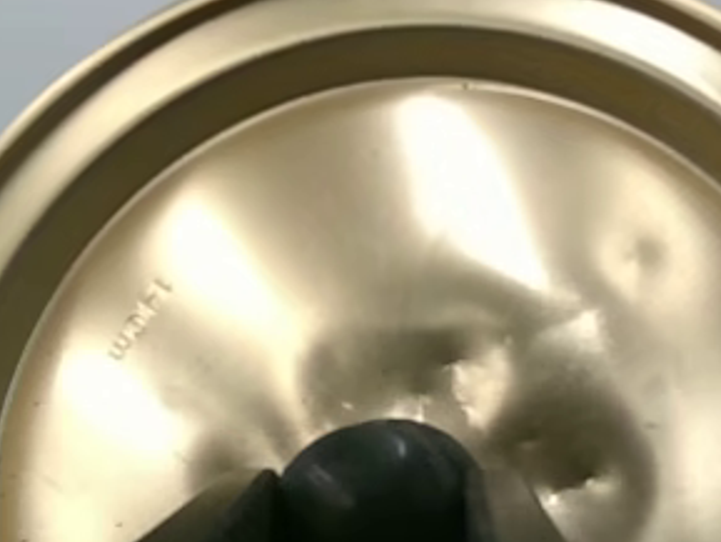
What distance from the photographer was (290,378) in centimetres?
15.6

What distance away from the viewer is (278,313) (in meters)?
0.158

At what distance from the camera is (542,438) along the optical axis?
0.480 feet

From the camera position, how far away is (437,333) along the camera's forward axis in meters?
0.153

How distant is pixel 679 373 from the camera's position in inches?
5.68

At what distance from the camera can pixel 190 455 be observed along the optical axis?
0.156 meters

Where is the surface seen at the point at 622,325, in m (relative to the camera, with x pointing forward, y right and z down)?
(0.147, 0.041, 0.009)

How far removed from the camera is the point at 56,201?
0.535ft

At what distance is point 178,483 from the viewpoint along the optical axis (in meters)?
0.156

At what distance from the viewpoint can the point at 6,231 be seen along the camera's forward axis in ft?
0.533
